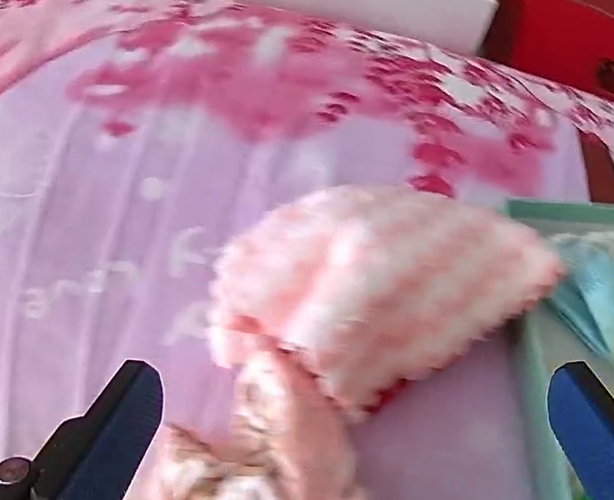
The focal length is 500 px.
between the spot at pixel (297, 80) and the spot at pixel (34, 240) which is further from camera
=> The spot at pixel (297, 80).
what depth is the spot at pixel (145, 312) at
Measure in meters.
=> 0.199m.
the spot at pixel (42, 76) vs the spot at pixel (576, 497), which is further away
=> The spot at pixel (42, 76).
Let me know the depth of the spot at pixel (527, 78). Measure in meters.
=> 0.345m.
please estimate depth for the spot at pixel (593, 351)
Measure in meters.
=> 0.210m.
From the spot at pixel (34, 240), how far is the spot at pixel (593, 351) (meters)?
=> 0.267m.
